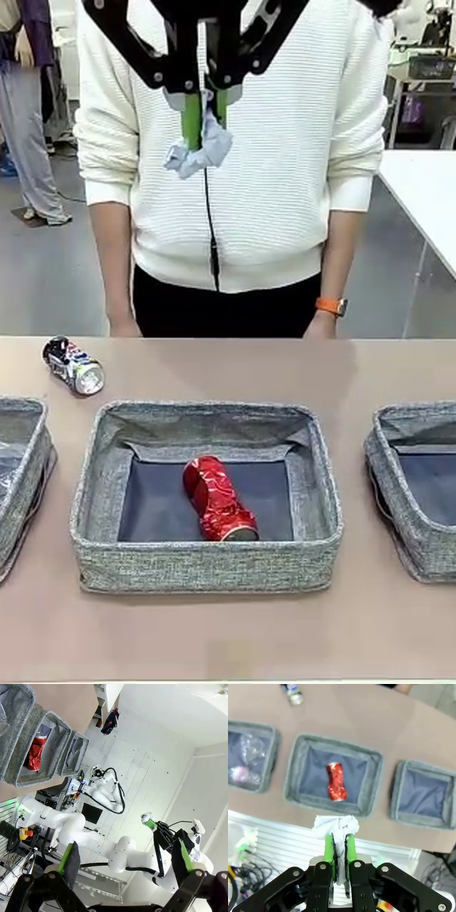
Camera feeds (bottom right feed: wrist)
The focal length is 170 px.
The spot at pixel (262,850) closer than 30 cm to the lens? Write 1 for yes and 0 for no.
0
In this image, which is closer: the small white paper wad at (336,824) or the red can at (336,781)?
small white paper wad
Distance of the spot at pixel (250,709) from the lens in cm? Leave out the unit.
53.3
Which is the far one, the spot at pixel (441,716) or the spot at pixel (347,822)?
spot at pixel (441,716)
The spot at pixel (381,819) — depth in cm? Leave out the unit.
63.0
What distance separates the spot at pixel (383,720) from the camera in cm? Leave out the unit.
59.1
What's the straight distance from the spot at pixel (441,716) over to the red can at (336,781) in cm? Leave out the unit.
55.0
